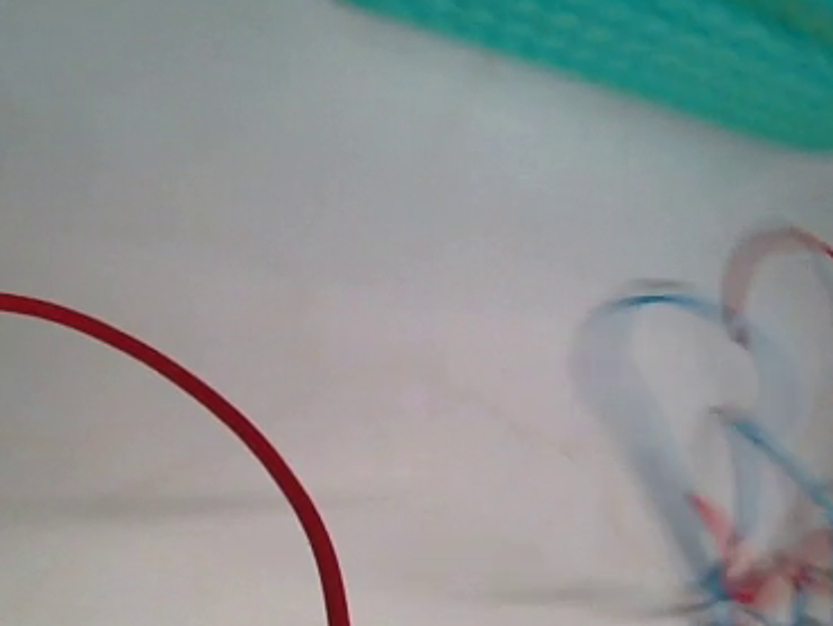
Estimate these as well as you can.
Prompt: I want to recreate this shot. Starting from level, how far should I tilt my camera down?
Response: 52°.

